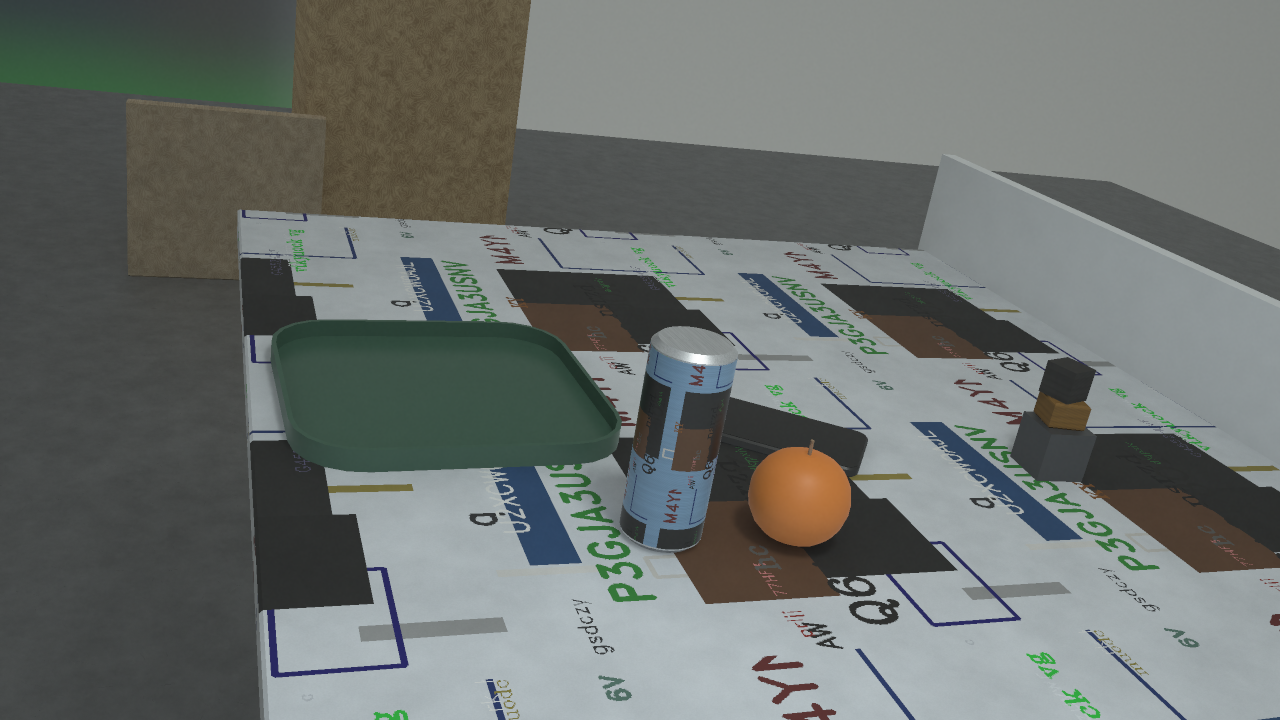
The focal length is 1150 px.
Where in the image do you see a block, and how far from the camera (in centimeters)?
(1051, 450), 89.3 centimeters

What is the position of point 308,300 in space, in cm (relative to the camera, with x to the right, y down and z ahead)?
(-29.2, -5.2, 101.3)

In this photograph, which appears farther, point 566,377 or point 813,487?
point 566,377

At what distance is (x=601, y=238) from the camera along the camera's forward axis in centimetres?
133.6

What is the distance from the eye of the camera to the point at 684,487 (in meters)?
0.694

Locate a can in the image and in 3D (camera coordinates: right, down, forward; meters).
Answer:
(677,437), at (0.022, 0.046, 0.681)

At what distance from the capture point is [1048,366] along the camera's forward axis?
89.9 cm

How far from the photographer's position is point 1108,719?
0.627 meters

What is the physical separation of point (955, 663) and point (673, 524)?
181 millimetres

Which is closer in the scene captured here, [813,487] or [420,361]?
[813,487]

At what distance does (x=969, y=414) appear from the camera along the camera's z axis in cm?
100.8

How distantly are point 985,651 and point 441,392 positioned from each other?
43.1 centimetres

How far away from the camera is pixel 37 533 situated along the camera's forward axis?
1.849 meters

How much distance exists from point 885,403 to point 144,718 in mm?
1091

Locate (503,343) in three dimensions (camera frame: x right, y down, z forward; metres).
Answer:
(-0.117, -0.014, 0.983)

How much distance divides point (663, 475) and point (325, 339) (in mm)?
371

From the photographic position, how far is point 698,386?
66.9 centimetres

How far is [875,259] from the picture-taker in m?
1.440

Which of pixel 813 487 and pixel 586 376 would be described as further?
pixel 586 376
